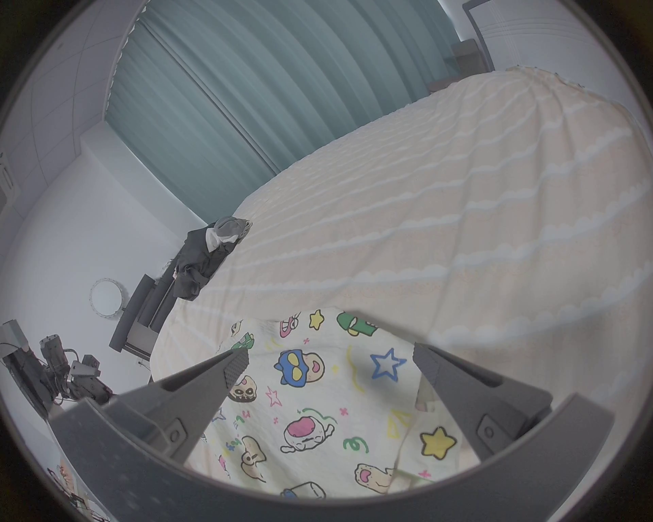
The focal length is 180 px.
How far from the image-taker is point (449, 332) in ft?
0.418

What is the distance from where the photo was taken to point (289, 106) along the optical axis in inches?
40.24

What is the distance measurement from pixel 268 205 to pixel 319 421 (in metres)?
0.796

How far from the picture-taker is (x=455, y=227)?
0.183m

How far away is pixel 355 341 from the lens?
136 millimetres

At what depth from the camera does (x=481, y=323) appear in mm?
114

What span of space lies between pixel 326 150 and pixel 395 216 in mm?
818

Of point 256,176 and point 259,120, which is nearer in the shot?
point 259,120

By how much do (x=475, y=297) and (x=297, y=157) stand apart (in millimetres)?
1589

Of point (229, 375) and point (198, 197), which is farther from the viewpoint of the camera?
point (198, 197)

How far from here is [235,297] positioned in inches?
15.78

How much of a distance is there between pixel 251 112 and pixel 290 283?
1.538 meters

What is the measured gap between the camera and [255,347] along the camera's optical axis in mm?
215

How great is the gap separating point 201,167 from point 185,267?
1.673 m

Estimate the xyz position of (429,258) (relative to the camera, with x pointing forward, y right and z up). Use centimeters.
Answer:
(18.5, 11.8, 0.3)

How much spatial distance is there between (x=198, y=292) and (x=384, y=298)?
2.484 ft

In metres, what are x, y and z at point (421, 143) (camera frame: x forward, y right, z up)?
(0.351, 0.236, 0.292)

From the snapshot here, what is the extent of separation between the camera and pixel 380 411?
0.304ft

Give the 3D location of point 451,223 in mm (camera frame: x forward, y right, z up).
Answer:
(190, 157, 48)

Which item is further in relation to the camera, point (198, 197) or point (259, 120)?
point (198, 197)

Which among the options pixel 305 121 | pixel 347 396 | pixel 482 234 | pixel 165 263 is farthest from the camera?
pixel 165 263

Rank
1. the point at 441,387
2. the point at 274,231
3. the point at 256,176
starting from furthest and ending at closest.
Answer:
the point at 256,176, the point at 274,231, the point at 441,387

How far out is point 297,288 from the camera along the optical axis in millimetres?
291
